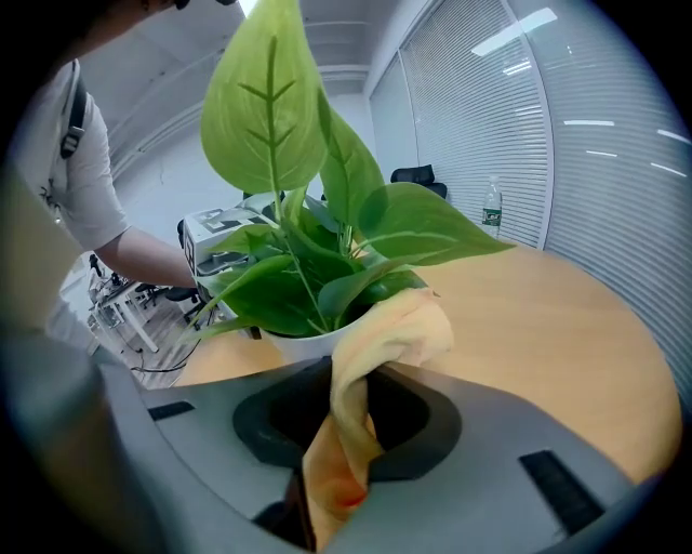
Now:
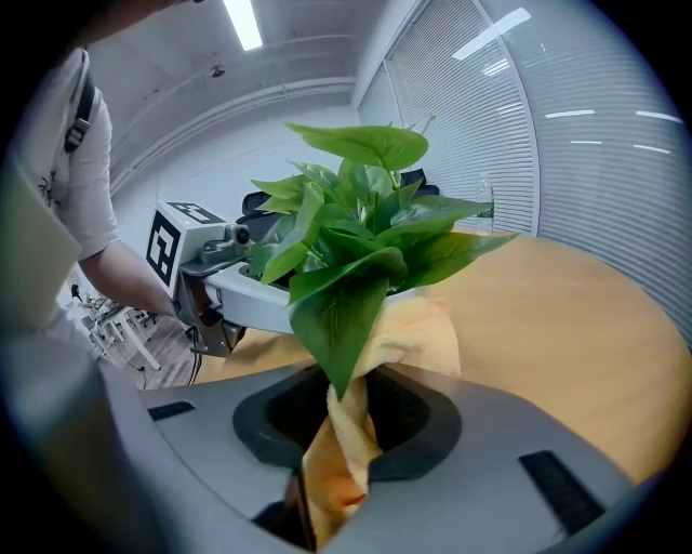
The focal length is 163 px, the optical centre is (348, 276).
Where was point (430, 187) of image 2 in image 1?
[438, 185]
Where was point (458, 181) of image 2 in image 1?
[468, 181]
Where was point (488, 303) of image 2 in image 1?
[475, 332]
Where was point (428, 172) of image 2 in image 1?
[437, 169]
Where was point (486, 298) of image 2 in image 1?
[474, 325]
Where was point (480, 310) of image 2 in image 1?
[465, 339]
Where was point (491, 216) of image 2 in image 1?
[497, 224]
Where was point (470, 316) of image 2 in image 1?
[452, 347]
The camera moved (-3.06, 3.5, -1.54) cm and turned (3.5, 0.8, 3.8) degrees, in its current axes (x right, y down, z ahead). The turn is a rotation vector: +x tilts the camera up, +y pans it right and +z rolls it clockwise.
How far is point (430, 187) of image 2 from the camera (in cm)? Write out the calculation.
In image 1: (438, 185)
Lens distortion: too large to triangulate
Estimated depth ≈ 108.3 cm
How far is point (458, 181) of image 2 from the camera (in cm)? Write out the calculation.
In image 1: (468, 181)
Lens distortion: too large to triangulate
Estimated depth ≈ 87.1 cm
